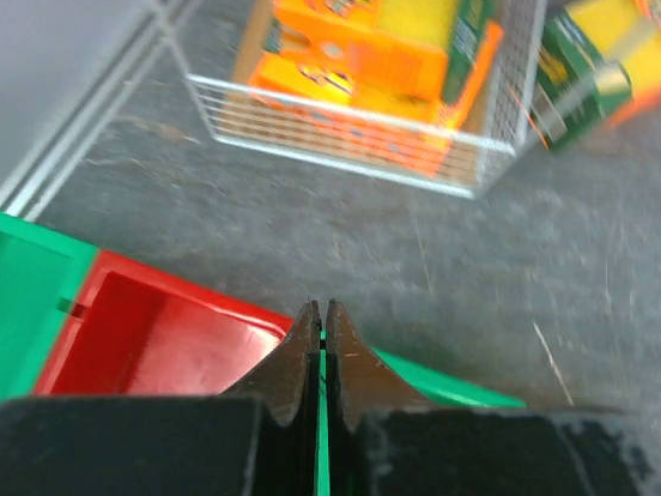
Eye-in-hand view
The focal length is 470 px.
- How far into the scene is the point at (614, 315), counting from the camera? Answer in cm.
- Approx. 32.5 cm.
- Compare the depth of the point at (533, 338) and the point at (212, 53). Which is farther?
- The point at (212, 53).
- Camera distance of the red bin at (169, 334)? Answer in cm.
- Approx. 31.5 cm.
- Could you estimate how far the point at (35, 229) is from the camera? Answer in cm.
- Approx. 25.4 cm.
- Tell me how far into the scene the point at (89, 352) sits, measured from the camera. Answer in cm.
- Approx. 25.7 cm.
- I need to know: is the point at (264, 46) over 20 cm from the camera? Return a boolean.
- True
